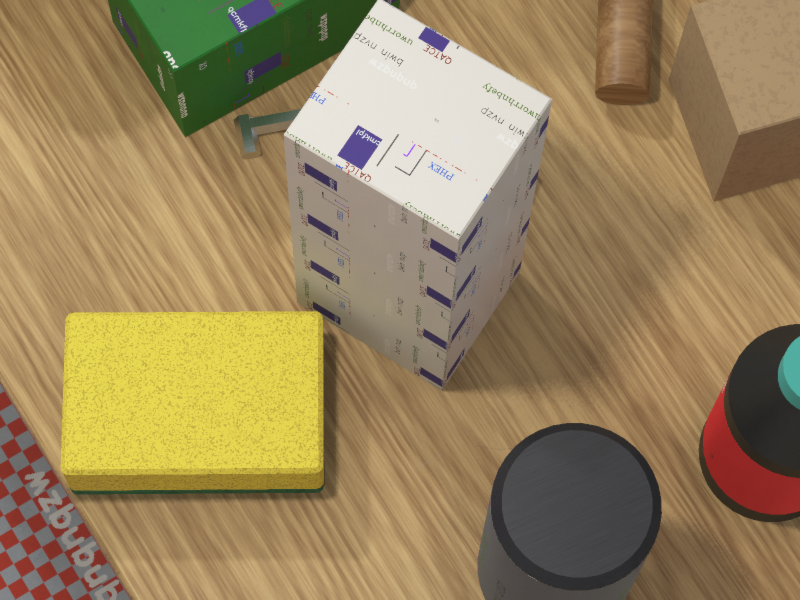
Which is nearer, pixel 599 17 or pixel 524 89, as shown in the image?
pixel 524 89

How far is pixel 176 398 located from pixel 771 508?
0.256 m

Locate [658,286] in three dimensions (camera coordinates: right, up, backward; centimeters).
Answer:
(11.5, 0.6, -110.3)

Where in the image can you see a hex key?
[258,126]

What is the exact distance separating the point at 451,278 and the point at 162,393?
6.55 inches

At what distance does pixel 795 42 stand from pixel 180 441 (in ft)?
1.021

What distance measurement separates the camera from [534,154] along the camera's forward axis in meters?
0.950

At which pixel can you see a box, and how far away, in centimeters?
(412,191), 90.1 centimeters

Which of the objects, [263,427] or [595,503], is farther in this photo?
[263,427]

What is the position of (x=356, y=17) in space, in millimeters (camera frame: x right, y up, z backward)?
(-20, 127, -1111)

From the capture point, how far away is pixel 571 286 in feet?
3.617

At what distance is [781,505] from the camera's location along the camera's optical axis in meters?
1.040

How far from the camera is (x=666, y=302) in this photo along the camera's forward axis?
1.101 metres

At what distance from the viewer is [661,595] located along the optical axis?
1.059 metres

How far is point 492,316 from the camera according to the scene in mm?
1097

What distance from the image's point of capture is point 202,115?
1.110 meters

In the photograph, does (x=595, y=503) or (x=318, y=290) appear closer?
(x=595, y=503)

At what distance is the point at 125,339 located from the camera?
105.3cm

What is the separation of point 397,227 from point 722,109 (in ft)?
0.645
